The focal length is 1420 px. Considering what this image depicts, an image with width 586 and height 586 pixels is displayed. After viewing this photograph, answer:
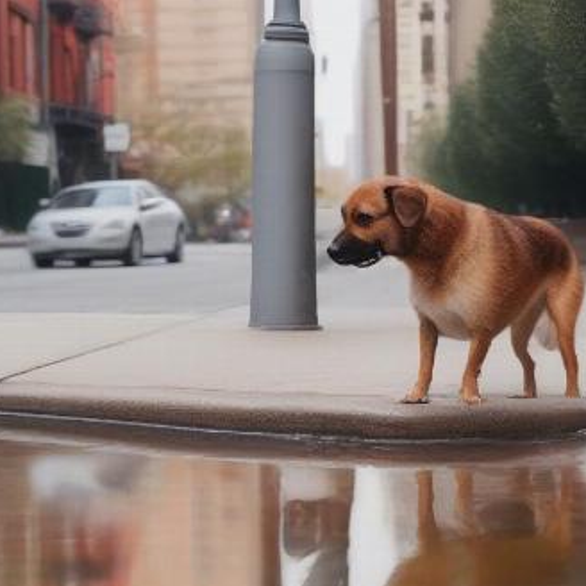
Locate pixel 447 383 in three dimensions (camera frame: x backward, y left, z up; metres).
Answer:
(-6.86, -0.75, -0.44)

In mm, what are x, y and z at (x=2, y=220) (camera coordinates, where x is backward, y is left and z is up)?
(-49337, 9949, 2480)

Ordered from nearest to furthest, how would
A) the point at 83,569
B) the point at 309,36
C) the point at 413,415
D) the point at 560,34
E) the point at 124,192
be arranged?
the point at 83,569 < the point at 413,415 < the point at 309,36 < the point at 560,34 < the point at 124,192

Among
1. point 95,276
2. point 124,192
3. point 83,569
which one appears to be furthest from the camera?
point 124,192

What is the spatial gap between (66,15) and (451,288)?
54280 millimetres

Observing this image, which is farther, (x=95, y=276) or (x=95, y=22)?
(x=95, y=22)

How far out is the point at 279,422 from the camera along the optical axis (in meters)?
6.05

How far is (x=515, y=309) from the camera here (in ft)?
18.9

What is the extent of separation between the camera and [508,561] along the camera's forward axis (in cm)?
377

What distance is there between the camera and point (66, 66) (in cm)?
5916

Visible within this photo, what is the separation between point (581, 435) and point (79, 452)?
2076 mm

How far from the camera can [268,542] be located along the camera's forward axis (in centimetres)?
409

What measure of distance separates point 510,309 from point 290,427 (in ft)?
3.50

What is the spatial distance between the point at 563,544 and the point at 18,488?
6.50 feet

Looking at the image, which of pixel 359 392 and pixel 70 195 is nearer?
pixel 359 392

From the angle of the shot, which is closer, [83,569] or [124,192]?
[83,569]

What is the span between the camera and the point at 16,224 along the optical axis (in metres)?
50.3

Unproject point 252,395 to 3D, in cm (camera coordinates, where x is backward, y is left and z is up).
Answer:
(-631, 18, -46)

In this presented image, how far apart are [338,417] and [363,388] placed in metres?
0.66

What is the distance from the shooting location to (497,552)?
3.88m

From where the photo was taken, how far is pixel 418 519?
4.34 m

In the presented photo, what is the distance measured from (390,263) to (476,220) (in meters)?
22.0

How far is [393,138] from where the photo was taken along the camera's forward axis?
7073 cm
